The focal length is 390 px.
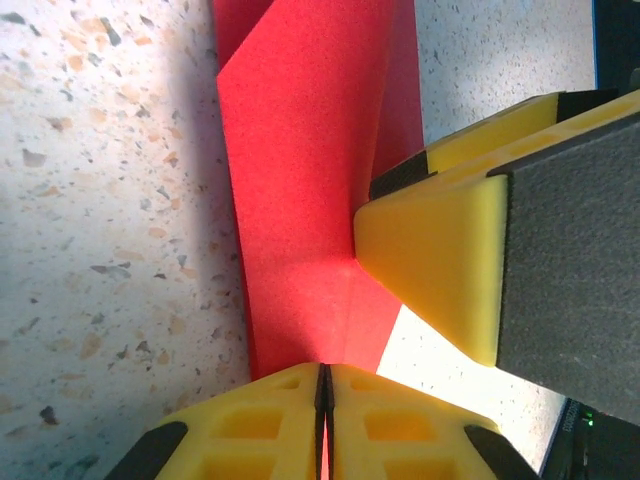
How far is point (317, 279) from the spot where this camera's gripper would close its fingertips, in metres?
0.026

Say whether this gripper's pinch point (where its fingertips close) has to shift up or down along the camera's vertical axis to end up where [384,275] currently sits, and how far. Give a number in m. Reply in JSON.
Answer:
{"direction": "up", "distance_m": 0.026}

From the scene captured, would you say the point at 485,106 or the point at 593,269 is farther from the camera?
the point at 485,106

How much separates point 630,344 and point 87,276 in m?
0.093

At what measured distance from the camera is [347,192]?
111 millimetres

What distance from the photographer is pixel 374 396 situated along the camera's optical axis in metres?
0.072

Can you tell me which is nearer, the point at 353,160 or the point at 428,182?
the point at 428,182

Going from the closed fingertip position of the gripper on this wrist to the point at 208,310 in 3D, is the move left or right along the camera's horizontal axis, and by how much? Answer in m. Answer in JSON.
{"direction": "left", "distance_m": 0.026}

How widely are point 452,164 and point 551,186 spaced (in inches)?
2.56

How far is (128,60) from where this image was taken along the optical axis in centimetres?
7.4

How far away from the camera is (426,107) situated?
157 mm

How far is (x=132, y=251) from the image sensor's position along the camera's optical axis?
0.245 feet

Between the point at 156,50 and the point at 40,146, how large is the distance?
0.030 m

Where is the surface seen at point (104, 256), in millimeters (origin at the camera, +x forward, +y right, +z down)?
(71, -40, 3)

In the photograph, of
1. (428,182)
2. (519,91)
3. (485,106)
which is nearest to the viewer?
(428,182)

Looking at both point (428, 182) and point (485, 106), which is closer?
point (428, 182)

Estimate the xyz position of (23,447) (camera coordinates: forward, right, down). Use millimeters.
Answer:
(62, -48, 34)

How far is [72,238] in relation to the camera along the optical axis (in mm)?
67

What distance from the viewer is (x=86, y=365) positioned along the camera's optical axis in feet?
0.226

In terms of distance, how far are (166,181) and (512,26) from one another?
0.242 meters

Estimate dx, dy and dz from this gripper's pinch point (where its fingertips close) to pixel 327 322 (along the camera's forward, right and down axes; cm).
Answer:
(1.3, 0.1, -1.2)

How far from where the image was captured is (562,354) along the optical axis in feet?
0.219

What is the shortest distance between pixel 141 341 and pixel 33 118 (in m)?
0.044

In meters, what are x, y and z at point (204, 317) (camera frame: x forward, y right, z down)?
(0.086, -0.026, 0.017)

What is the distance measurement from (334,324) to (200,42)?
3.03 inches

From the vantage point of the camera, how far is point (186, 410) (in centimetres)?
6.7

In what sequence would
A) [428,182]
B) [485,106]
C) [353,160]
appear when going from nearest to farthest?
[428,182] → [353,160] → [485,106]
